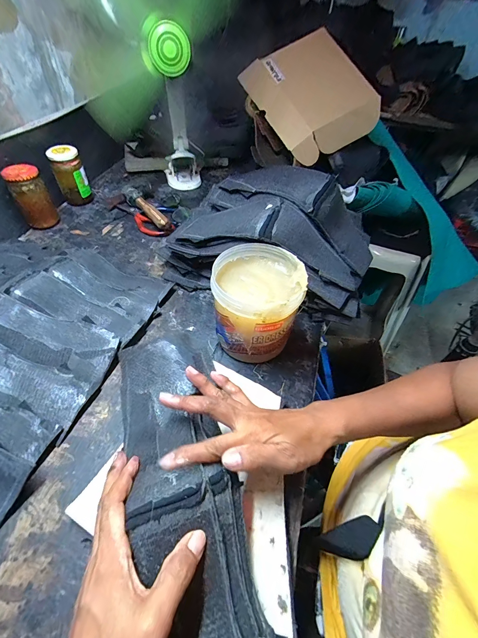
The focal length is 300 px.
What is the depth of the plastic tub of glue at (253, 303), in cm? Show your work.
Edge pixels: (257, 243), (257, 363)
Actual span ≈ 17.0 cm
Span in pixels = 363 - 243 = 120 px
Distance = focal length × actual span / span in pixels = 300 × 17.0 / 120 = 42.5 cm
